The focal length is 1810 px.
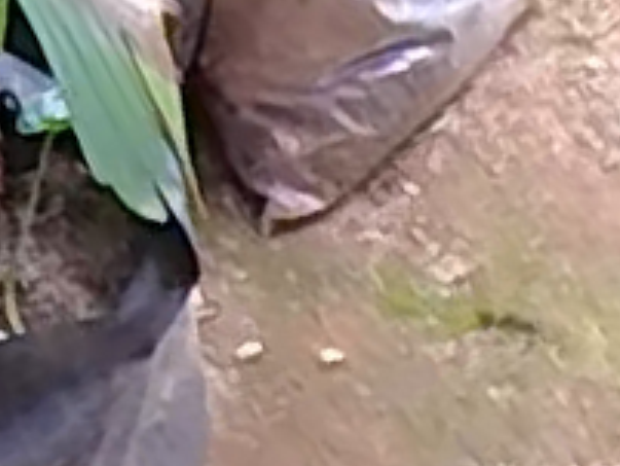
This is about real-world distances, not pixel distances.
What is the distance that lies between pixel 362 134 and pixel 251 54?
86 millimetres

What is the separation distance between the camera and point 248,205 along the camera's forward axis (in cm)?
115.1

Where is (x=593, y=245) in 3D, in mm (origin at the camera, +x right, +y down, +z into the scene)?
(178, 8, 1155)

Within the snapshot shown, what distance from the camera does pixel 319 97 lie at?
113.4cm

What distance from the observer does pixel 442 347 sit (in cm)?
110.1

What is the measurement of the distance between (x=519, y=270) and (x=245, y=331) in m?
0.179

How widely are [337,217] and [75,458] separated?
37.3 centimetres

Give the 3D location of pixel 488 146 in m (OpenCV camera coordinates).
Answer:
(0.119, -0.058, 1.216)

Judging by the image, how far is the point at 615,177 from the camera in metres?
1.202

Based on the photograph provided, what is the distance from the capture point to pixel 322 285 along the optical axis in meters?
1.127

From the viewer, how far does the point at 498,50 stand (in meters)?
1.270

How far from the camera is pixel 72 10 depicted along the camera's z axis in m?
0.670

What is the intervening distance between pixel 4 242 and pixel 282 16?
29.7cm

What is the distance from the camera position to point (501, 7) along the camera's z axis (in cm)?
121.1

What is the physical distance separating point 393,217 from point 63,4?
52.5 centimetres

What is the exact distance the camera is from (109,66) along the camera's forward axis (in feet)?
2.224

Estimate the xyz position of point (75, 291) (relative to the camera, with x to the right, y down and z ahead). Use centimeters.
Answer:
(-11.7, 2.9, 89.4)
